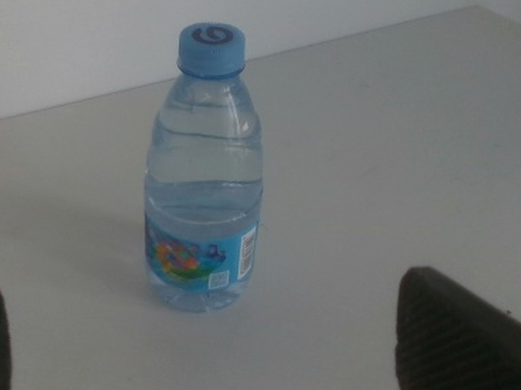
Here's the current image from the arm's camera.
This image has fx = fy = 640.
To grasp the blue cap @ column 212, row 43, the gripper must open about 31 mm.
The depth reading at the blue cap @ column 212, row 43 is 303 mm.
